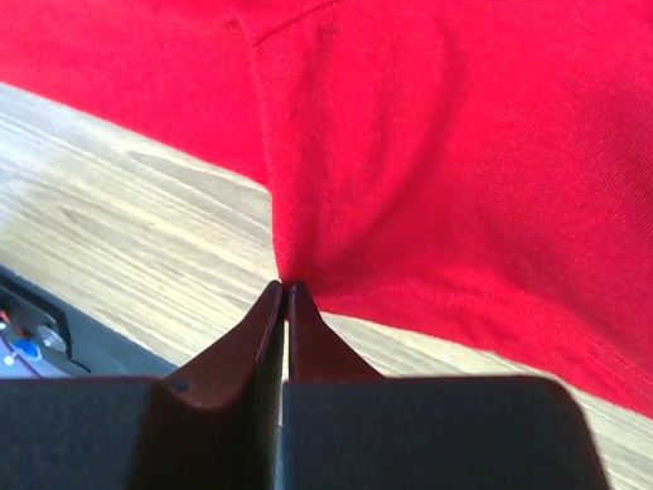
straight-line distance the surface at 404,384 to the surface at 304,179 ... 0.132 m.
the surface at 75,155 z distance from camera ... 0.249 m.
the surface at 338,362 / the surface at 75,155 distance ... 0.221 m.
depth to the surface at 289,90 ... 0.155 m.
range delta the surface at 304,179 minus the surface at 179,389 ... 0.092 m.
